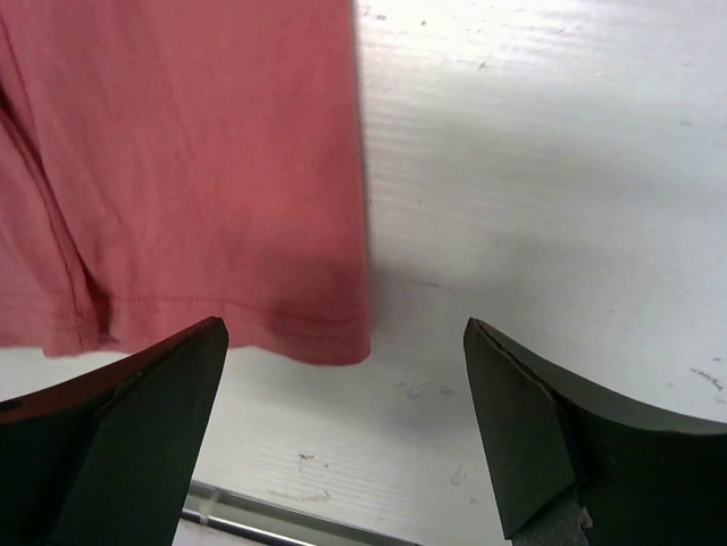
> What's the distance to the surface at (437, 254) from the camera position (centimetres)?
17.3 cm
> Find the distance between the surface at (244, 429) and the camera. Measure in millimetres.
232 mm
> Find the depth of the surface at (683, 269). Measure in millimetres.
157 mm
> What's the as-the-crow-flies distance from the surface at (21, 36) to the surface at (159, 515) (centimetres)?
18.2 cm
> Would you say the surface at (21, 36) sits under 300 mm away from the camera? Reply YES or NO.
YES
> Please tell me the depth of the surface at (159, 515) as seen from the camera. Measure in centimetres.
10.2 cm
